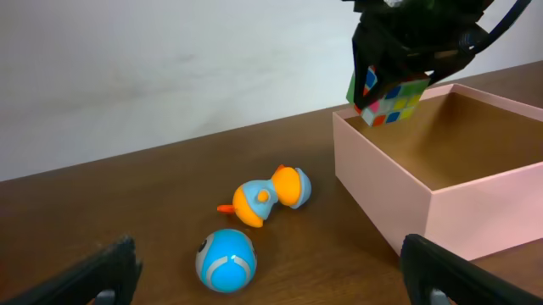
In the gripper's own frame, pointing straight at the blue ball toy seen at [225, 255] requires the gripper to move down.
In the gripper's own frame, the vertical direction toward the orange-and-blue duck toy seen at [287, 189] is down.
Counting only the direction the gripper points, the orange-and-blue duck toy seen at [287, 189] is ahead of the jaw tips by 22.0 cm.
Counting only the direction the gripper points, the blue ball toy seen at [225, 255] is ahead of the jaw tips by 11.3 cm.
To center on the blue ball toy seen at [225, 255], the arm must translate left.
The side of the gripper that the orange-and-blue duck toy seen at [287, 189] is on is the right.
